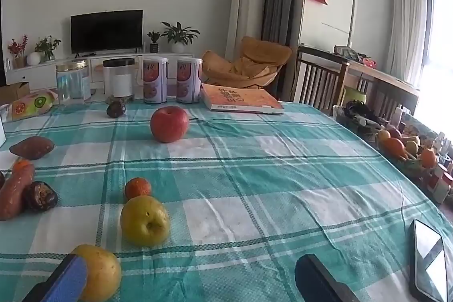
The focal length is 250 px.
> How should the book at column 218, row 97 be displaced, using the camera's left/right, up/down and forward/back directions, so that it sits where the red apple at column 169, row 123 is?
Left by 4.2 in, down by 4.7 in and back by 7.8 in
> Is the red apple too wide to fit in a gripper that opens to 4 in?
No
